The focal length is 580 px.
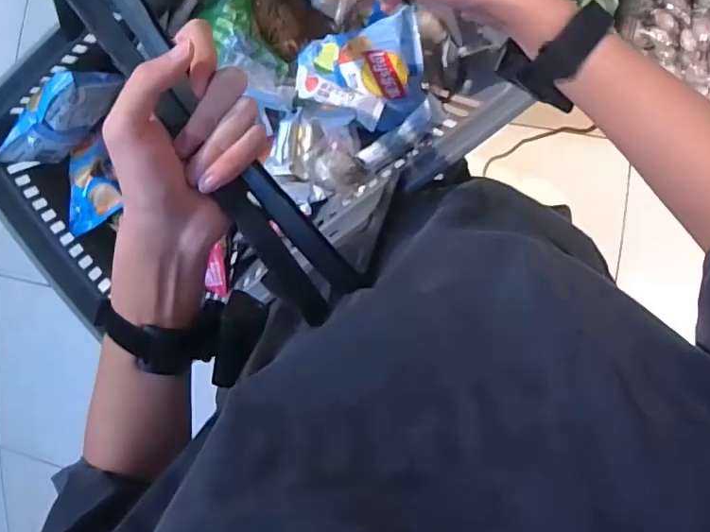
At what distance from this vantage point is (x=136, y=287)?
1.140ft

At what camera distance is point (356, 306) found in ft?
1.230

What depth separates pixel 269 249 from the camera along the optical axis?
36.3 centimetres

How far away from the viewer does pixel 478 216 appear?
0.438m

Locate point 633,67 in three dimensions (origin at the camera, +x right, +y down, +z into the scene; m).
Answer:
(0.178, -0.120, 0.321)

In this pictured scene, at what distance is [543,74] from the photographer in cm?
38.4

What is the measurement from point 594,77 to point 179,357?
33.1 centimetres

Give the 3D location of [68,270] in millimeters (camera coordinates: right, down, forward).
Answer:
(-273, 10, 511)

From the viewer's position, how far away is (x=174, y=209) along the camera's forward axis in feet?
1.082

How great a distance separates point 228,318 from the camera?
15.04 inches

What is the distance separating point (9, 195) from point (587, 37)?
52.3 cm

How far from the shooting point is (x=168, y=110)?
327 mm

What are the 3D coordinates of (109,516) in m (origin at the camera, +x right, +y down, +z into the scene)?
(-0.146, 0.157, 0.309)

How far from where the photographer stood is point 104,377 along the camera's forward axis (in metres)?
0.374
